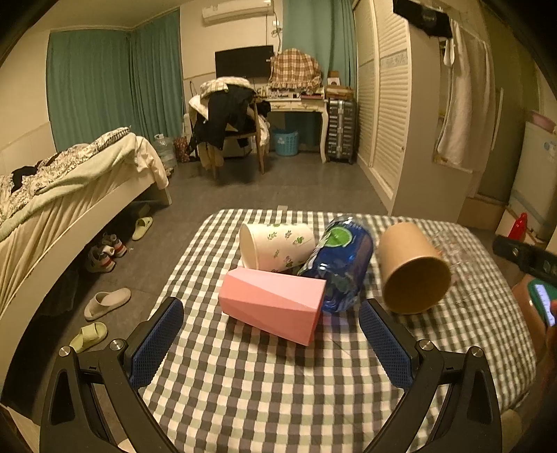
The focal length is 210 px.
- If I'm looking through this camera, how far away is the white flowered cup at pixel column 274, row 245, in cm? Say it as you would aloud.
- twenty-four centimetres
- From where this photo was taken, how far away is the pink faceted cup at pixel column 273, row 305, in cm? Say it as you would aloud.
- eighteen centimetres
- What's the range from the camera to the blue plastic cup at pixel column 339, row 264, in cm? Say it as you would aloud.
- twenty centimetres
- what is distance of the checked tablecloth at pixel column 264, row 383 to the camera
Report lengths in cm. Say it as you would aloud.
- sixteen centimetres
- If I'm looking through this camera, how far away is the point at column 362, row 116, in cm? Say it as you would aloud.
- one hundred eighty-nine centimetres
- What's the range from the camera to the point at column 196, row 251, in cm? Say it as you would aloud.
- thirty-one centimetres
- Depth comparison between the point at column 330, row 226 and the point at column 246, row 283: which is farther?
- the point at column 330, row 226
